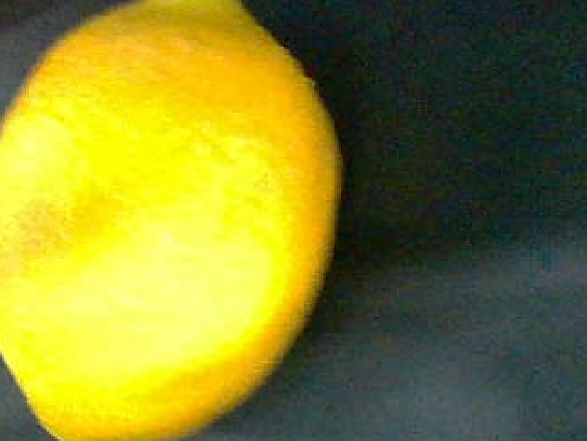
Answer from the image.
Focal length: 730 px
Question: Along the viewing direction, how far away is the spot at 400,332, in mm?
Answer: around 151 mm

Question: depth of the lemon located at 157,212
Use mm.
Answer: around 113 mm

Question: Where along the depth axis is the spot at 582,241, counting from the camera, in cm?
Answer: around 13.9 cm

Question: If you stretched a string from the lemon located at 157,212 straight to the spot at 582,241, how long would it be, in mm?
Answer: around 79 mm

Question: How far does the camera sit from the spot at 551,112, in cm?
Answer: around 14.3 cm

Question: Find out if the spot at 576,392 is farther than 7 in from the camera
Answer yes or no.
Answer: no

